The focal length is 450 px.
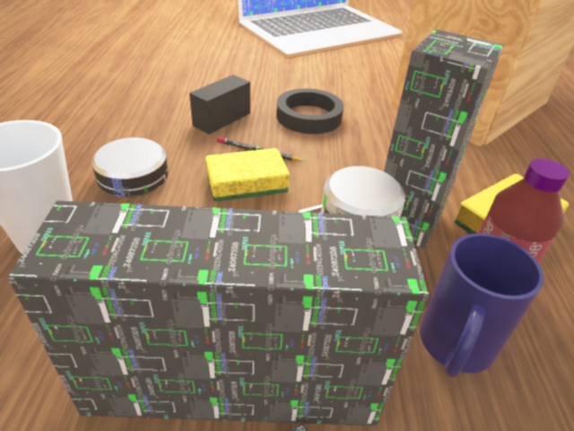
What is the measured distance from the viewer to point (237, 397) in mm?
315

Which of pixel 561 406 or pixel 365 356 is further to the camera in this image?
pixel 561 406

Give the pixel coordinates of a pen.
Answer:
[255, 147]

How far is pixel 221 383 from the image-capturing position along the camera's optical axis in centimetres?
30.3

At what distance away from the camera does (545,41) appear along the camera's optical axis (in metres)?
0.621

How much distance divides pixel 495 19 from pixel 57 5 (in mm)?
957

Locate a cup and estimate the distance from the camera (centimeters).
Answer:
(30, 180), 39.0 centimeters

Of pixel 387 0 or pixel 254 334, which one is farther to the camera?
pixel 387 0

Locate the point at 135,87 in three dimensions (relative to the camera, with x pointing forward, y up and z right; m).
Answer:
(0.750, 0.213, -0.252)

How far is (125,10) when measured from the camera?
104.6 cm

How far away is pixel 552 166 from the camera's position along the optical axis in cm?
37.3

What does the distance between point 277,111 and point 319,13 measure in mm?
502

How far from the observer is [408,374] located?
0.376 metres

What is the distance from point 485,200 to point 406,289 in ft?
1.049

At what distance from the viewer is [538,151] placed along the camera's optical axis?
66.2 centimetres

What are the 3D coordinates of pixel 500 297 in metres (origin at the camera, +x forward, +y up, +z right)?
(0.317, -0.058, 0.151)

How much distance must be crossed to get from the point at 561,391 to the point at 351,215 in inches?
9.88

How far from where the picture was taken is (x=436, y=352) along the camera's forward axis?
384 mm

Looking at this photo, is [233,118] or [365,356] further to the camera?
[233,118]

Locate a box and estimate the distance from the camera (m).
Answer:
(438, 122), 0.405 m
